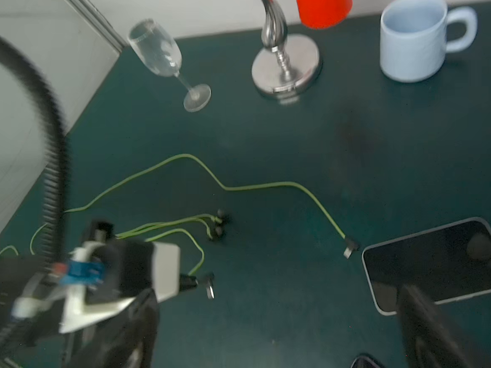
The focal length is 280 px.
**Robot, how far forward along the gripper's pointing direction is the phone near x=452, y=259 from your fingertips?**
Approx. 6.7 inches.

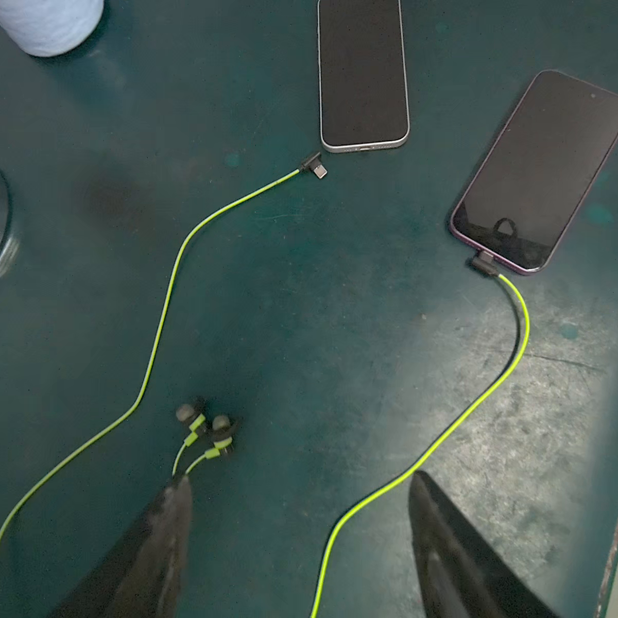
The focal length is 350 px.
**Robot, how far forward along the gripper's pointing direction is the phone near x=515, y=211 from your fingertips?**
Approx. 7.4 inches.

